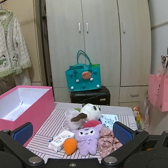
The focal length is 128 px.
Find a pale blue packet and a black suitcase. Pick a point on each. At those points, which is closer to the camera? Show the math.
Pale blue packet: at (107, 118), depth ≈ 45.8 cm
Black suitcase: at (89, 95), depth ≈ 106.1 cm
Compare the depths: 45.8 < 106.1
Closer: pale blue packet
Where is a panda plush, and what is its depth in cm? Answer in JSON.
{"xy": [89, 111], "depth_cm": 43.5}
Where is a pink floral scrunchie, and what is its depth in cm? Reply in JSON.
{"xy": [106, 143], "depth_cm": 32.3}
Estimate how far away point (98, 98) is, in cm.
106.2
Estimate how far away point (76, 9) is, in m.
0.986
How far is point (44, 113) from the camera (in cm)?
48.6
